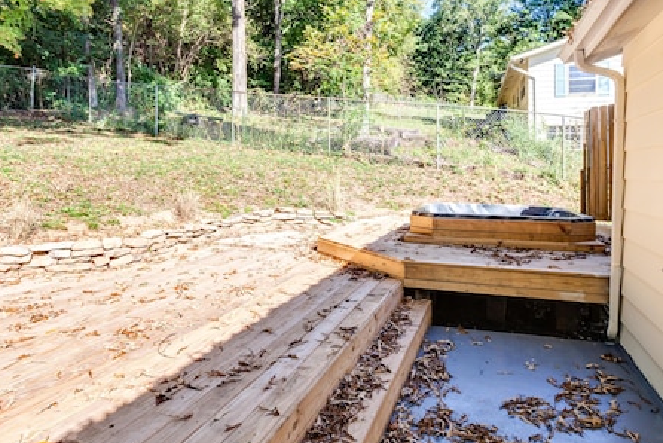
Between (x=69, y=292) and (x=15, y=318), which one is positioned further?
(x=69, y=292)

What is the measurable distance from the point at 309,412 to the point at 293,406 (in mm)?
182

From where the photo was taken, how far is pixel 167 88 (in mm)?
10482

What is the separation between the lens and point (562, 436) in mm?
2465

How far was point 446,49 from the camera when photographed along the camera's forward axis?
2917cm

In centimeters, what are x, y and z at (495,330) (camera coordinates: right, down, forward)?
(138, 92, 398)

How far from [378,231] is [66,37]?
44.8 ft

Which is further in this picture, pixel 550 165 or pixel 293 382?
pixel 550 165

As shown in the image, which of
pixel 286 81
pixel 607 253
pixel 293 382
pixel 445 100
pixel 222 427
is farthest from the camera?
pixel 445 100

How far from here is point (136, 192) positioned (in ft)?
19.2

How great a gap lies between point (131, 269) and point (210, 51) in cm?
1490

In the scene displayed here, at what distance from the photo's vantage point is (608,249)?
443 cm

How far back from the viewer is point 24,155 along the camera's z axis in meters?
6.74

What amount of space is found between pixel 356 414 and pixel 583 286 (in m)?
2.38

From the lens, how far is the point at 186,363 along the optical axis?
2278 millimetres

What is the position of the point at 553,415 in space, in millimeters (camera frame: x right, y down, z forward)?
(1219, 1068, 2652)

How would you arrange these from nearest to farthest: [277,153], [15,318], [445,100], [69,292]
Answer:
[15,318] → [69,292] → [277,153] → [445,100]

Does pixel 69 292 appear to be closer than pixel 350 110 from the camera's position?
Yes

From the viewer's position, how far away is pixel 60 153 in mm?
7164

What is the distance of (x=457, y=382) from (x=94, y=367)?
216 cm

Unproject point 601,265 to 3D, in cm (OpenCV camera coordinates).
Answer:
(219, 35, 387)

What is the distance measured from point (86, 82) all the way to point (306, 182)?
26.5 feet

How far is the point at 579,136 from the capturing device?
10.5 m
